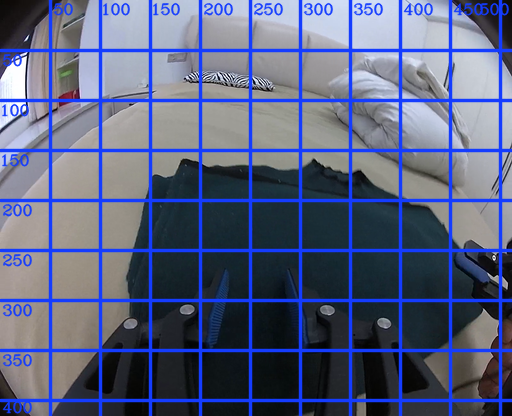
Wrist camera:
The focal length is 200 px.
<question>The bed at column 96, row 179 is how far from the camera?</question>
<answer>206 millimeters</answer>
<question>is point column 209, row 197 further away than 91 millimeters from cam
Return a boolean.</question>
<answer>true</answer>
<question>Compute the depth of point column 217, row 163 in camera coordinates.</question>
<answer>275 millimeters</answer>
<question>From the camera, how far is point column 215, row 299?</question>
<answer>83 millimeters</answer>
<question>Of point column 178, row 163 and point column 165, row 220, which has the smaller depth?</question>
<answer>point column 165, row 220</answer>
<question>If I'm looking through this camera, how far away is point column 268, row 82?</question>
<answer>1073 millimeters</answer>
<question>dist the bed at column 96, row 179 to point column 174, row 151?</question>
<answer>134 millimeters</answer>
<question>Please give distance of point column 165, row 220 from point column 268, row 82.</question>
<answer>1316 millimeters</answer>
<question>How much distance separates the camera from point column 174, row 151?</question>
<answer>284 millimeters</answer>
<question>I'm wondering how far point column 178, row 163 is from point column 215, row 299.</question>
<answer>233 millimeters</answer>
